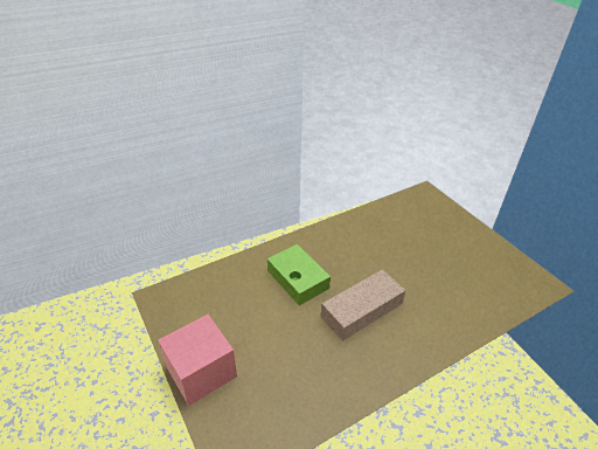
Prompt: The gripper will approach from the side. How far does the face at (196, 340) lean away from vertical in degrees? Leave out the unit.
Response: 90

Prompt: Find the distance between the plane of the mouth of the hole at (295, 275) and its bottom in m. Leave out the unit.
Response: 0.013

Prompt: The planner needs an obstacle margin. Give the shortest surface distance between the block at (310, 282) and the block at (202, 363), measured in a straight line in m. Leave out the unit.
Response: 0.121

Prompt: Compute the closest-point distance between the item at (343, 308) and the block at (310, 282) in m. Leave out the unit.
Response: 0.032

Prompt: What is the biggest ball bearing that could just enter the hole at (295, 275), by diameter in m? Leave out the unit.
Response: 0.017

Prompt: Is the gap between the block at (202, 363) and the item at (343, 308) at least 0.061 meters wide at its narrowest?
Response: yes

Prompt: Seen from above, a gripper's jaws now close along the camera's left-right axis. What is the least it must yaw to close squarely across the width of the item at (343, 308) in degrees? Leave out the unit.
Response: 54

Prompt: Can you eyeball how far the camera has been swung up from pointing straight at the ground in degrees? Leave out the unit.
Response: 49

